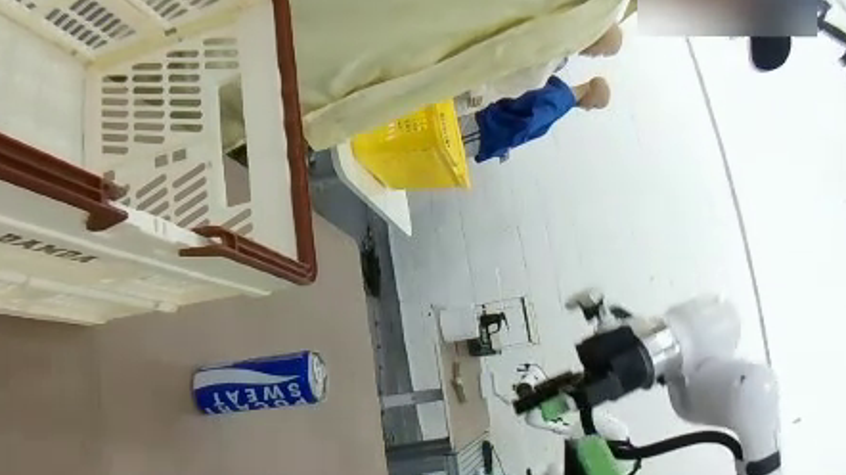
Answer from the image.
**Question:** Is the breadth of the blue can smaller than 10 cm? Reply YES or NO.
**Answer:** YES

**Question:** In this image, which is closer: the blue can or the basket at (2, 23)?
**Answer:** basket

**Question:** Okay, and how long is the blue can, in cm? Just the number.
**Answer:** 13.4

